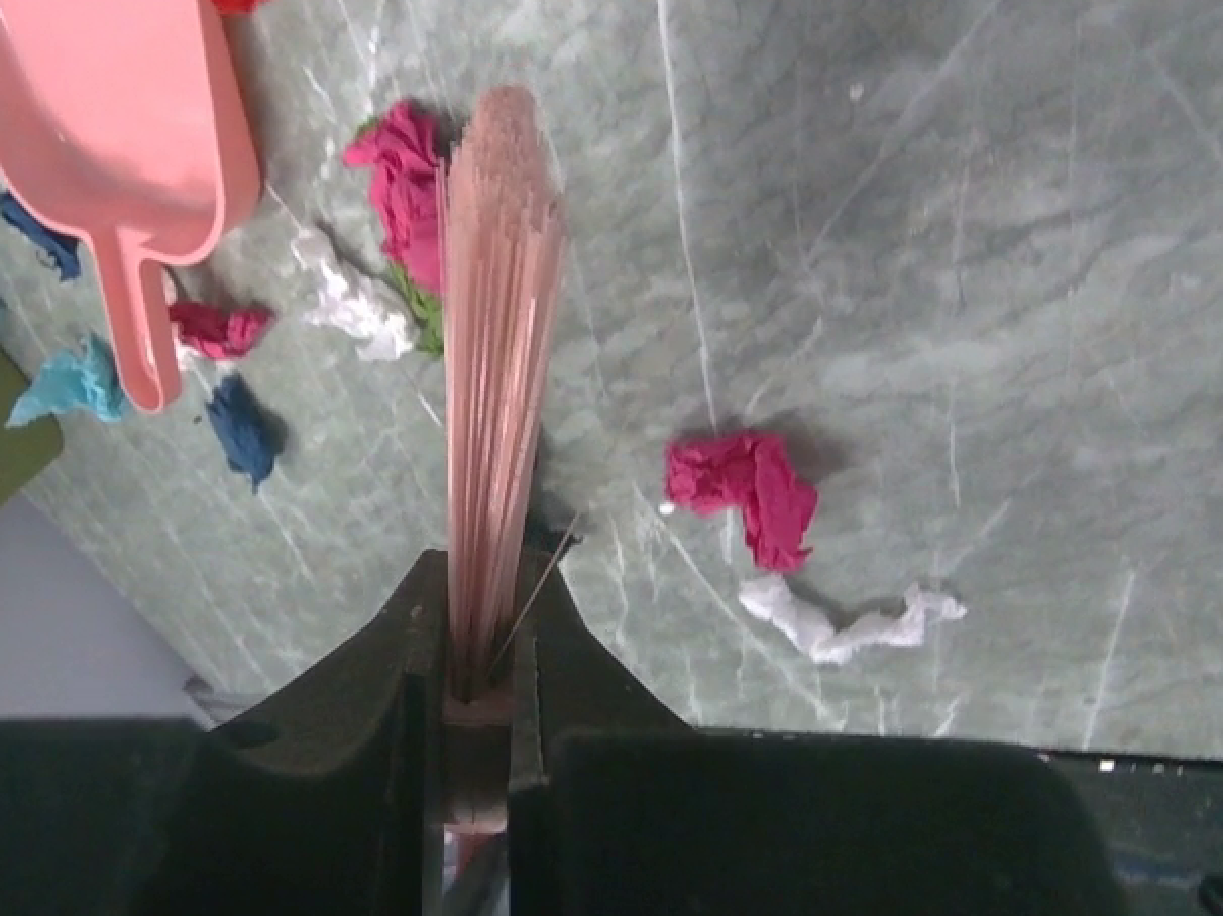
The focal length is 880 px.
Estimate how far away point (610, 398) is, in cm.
32.0
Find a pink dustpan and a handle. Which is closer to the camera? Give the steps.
Pink dustpan: pixel (89, 45), depth: about 33.7 cm
Handle: pixel (132, 273), depth: about 37.2 cm
Comparison: 33.7 < 37.2
Closer to the camera: pink dustpan
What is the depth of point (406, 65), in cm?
27.3
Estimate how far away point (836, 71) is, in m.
0.213
